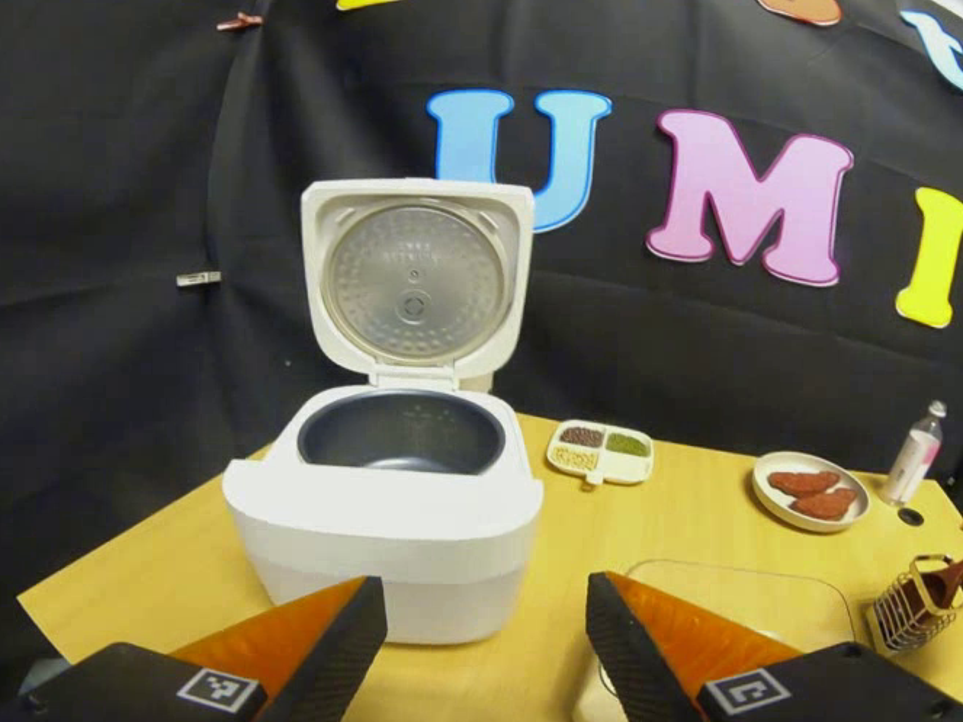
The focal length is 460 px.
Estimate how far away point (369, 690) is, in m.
0.294
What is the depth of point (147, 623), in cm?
29.7
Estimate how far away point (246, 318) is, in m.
0.950
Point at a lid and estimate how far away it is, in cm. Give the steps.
Location: (416, 241)
Endpoints: (307, 282), (526, 282)
Span in the image = 526 - 307 = 219 px
True span ≈ 24.3 cm
Depth = focal length · true span / span in the image = 460 · 24.3 / 219 = 51.0 cm
